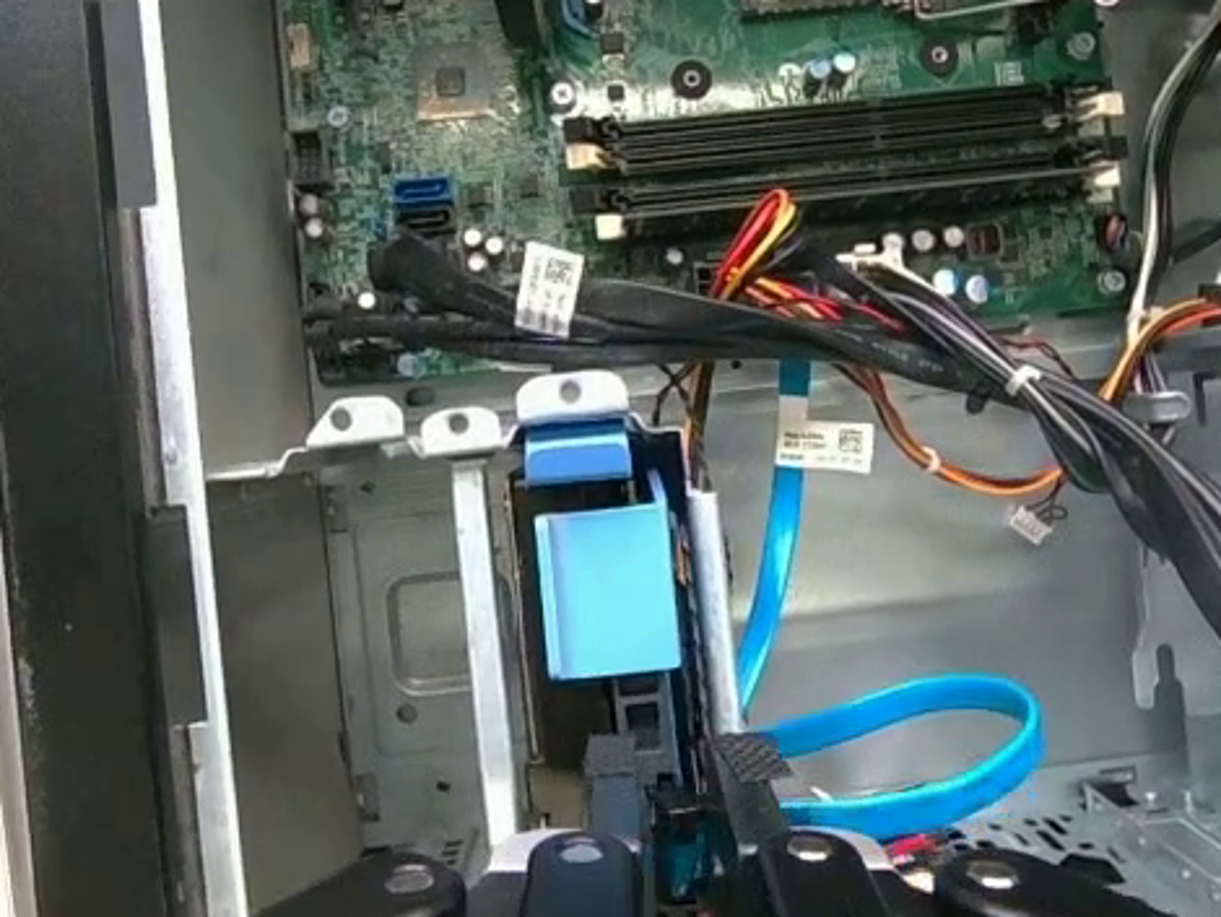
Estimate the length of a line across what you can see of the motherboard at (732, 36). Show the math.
Actual span ≈ 24.3 cm
Edge pixels: (281, 36), (1100, 36)
Apparent span = 1100 − 281 = 819 px
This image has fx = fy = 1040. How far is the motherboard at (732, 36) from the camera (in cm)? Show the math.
Depth = focal length × actual span / apparent span = 1040 × 24.3 / 819 = 30.9 cm
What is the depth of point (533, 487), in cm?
16.3
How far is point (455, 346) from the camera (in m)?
0.249
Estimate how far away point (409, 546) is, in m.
0.313
